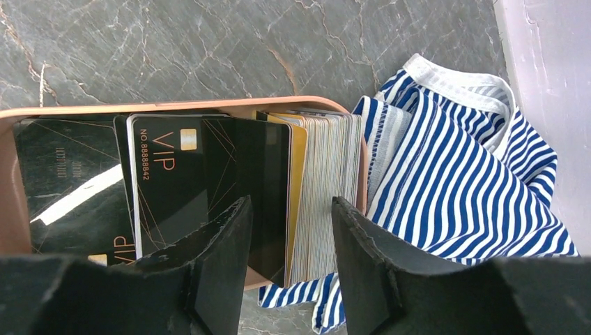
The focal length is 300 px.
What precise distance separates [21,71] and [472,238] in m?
0.282

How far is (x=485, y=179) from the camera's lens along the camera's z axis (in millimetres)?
220

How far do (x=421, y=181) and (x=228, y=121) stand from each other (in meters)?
0.133

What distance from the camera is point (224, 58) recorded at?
0.174 metres

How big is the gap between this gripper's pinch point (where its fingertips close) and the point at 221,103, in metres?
0.062

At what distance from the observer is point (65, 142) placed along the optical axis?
5.56 inches

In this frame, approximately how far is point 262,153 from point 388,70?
0.124 metres

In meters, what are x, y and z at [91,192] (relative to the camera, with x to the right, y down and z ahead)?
(-0.101, 0.012, 0.149)

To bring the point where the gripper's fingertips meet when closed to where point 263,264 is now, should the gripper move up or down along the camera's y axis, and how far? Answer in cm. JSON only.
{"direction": "down", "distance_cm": 3.3}

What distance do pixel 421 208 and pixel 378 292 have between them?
0.156 meters

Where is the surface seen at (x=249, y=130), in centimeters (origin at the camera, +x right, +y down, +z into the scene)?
(-2.3, -2.0, 15.6)

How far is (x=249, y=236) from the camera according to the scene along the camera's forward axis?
130mm

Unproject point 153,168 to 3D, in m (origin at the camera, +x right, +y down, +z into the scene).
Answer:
(-0.071, 0.000, 0.152)

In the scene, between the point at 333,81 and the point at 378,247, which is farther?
the point at 333,81

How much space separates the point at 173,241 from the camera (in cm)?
16.3

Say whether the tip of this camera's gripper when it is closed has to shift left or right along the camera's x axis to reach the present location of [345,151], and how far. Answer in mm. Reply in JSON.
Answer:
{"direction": "right", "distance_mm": 27}

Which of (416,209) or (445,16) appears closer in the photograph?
(416,209)

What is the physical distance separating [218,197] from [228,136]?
3.5 cm

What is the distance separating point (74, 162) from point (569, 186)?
427 mm

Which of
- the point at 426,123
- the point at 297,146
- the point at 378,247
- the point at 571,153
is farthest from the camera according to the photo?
the point at 571,153

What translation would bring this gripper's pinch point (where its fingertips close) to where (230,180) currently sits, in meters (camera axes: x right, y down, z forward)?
(-0.034, -0.010, 0.020)

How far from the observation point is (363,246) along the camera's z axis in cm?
8.3

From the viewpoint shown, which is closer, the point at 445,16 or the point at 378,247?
the point at 378,247

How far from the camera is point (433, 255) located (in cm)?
7.7

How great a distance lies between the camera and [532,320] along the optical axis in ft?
0.096

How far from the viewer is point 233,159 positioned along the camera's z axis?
0.550ft

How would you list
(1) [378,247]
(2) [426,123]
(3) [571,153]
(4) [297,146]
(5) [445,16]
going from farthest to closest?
1. (3) [571,153]
2. (5) [445,16]
3. (2) [426,123]
4. (4) [297,146]
5. (1) [378,247]
